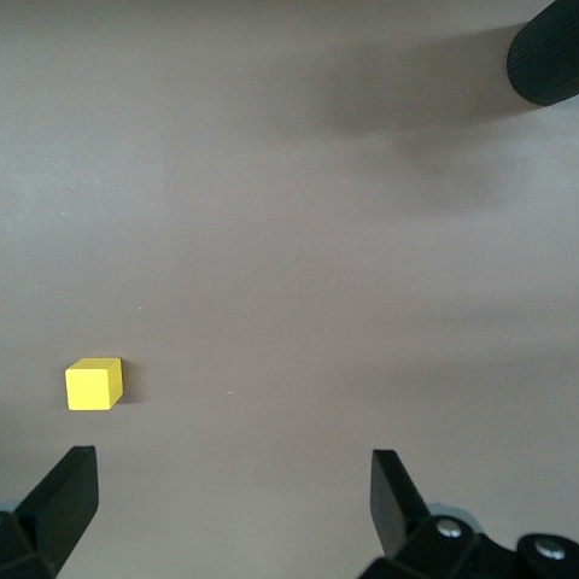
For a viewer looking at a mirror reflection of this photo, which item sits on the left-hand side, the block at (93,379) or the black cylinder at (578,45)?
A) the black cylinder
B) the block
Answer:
A
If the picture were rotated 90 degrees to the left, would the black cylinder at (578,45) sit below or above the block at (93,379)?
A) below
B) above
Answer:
B
